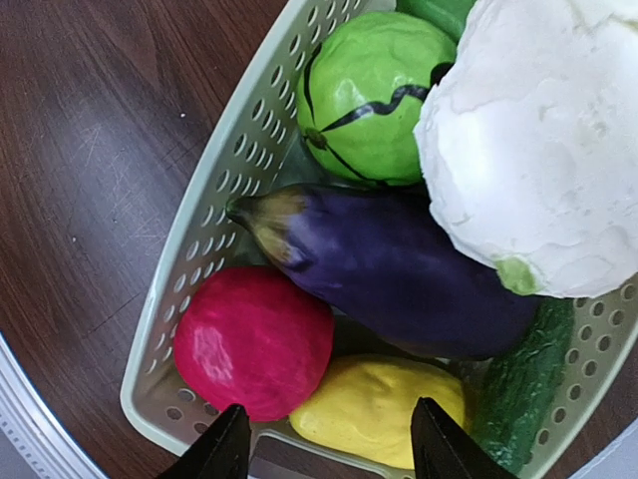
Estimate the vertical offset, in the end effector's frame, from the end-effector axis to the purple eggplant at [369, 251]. up 35 mm
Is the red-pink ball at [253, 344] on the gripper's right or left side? left
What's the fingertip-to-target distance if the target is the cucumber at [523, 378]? 104 mm
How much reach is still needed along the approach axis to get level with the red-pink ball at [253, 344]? 36 mm
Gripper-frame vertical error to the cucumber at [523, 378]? down 29 mm
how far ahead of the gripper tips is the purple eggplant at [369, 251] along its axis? 44 mm
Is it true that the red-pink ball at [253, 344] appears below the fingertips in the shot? no
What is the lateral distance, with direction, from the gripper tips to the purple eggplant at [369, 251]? right 14 mm
